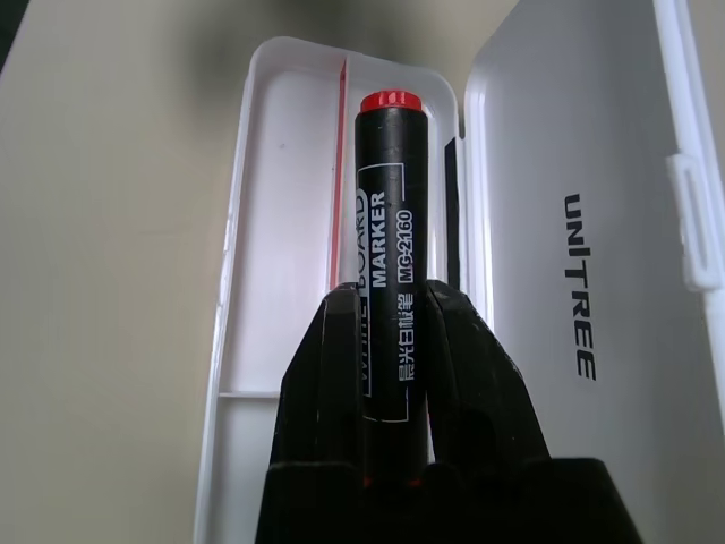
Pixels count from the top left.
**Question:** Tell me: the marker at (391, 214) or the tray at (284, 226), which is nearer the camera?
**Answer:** The marker.

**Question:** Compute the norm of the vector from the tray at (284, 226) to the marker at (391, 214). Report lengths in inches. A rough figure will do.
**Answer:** 3 in.

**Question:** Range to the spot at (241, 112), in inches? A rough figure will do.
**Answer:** 7 in.

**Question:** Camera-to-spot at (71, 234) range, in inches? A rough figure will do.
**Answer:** 6 in.

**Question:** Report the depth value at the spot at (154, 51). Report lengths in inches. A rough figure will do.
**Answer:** 7 in.

